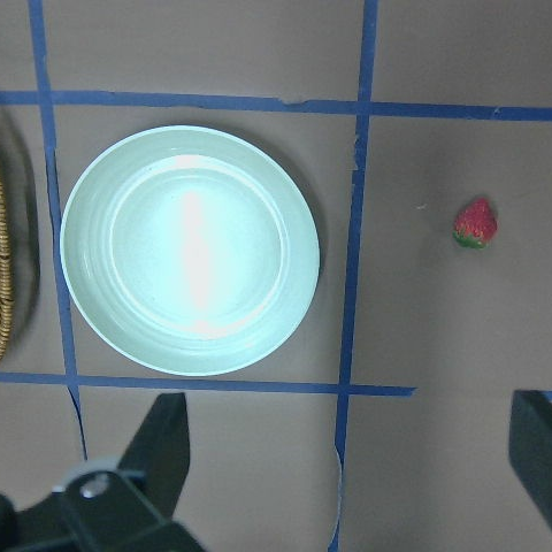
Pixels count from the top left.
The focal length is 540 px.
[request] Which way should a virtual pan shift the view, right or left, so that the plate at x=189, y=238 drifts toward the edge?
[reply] right
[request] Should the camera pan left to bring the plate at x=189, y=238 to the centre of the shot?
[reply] yes
